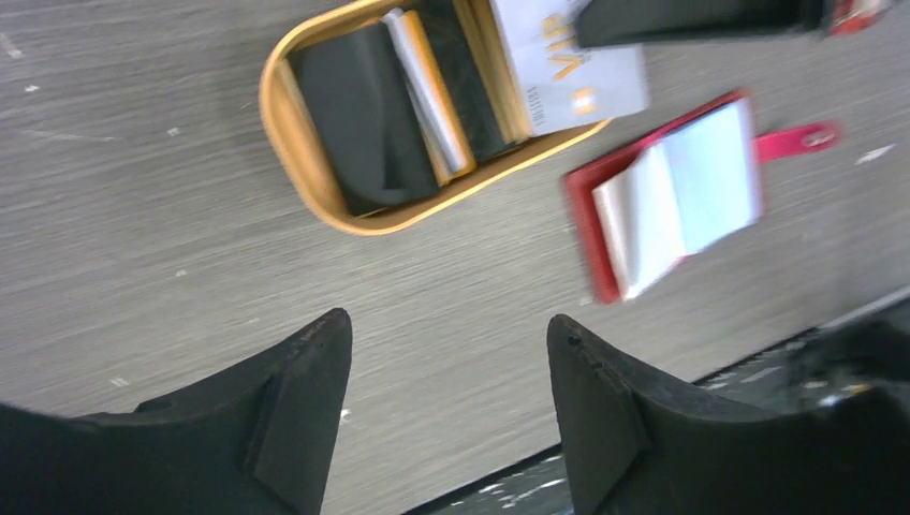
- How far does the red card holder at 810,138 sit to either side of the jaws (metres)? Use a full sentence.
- Seen from the wrist camera, the red card holder at 810,138 is offset from the fingertips by 0.264 m to the right.
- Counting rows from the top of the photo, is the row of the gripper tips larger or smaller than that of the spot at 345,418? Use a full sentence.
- The row number is smaller for the gripper tips.
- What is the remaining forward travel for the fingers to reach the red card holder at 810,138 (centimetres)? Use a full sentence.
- The approach-axis offset between the TCP and the red card holder at 810,138 is 20.3 cm.
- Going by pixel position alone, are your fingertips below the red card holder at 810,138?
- Yes.
